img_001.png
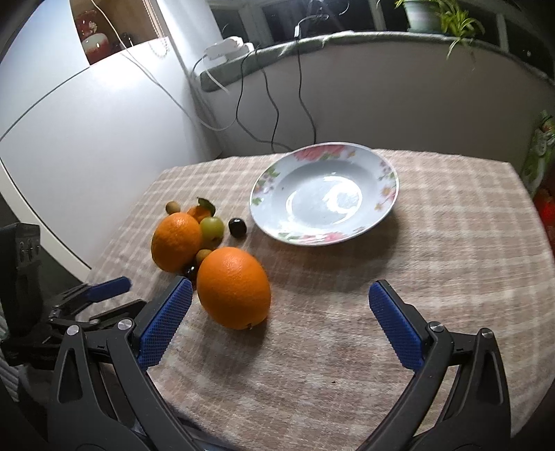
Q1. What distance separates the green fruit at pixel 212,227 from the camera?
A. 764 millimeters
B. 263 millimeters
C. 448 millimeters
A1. B

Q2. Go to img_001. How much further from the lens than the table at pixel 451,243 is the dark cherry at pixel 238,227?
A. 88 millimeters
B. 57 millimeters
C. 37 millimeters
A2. A

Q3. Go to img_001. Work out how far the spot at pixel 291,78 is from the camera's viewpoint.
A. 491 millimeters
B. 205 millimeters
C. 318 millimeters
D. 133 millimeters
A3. A

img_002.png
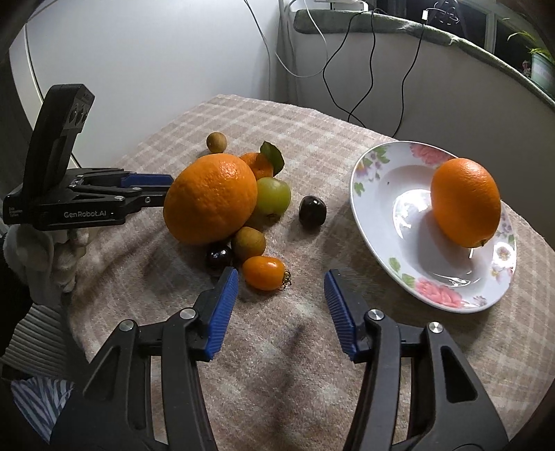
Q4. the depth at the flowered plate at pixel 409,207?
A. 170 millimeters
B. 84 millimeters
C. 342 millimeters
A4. A

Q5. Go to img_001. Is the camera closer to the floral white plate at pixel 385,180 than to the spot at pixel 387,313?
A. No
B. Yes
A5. A

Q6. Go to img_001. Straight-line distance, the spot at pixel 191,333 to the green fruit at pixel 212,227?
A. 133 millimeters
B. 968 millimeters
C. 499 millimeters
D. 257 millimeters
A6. A

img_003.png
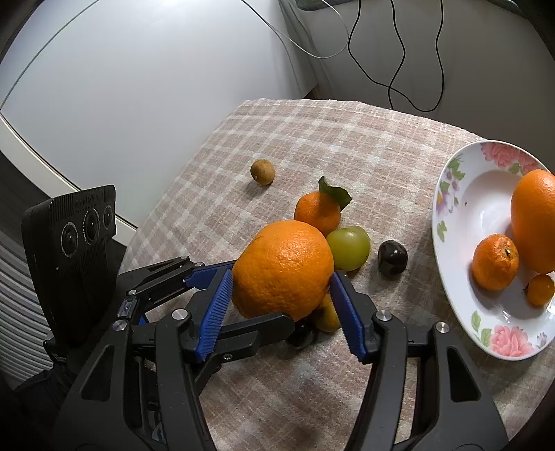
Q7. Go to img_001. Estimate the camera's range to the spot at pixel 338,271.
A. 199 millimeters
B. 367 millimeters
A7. A

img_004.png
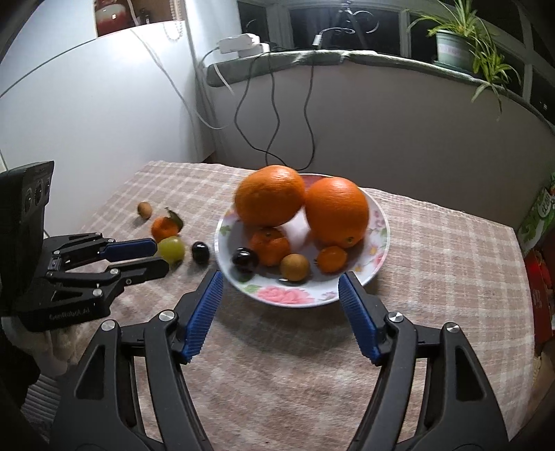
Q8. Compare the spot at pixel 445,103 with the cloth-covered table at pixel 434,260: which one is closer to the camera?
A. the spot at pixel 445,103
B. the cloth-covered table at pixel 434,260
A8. B

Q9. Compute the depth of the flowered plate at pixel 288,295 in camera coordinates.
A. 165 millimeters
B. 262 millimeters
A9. A

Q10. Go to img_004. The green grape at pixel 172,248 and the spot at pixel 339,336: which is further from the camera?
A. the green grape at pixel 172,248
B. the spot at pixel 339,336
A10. A

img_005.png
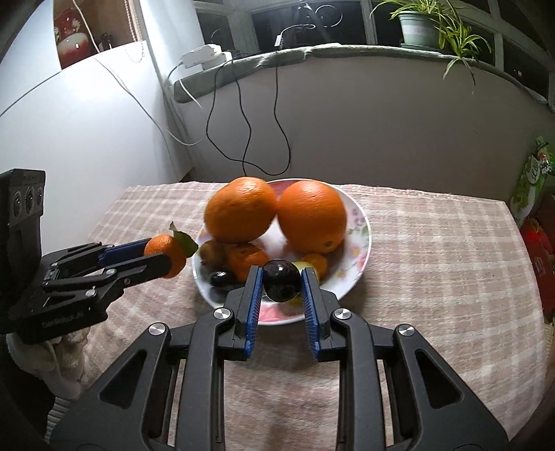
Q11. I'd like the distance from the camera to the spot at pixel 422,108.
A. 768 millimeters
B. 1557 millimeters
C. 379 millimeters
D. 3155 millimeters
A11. C

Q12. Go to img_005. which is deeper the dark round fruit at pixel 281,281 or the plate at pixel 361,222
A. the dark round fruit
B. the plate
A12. B

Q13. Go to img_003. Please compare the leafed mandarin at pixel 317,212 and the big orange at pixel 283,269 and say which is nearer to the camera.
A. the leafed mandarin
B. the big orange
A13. B

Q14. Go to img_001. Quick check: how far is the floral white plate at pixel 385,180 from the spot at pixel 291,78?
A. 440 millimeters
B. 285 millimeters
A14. A

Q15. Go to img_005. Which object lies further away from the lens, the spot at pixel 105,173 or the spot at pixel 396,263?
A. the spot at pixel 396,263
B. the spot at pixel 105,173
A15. B

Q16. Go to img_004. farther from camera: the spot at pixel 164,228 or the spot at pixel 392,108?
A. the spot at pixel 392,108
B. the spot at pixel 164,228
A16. A

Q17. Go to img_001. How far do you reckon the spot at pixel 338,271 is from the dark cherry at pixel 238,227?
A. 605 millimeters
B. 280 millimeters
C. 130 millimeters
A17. C

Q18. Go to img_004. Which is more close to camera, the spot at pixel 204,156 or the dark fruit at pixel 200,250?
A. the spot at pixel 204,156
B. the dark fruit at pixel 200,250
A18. B

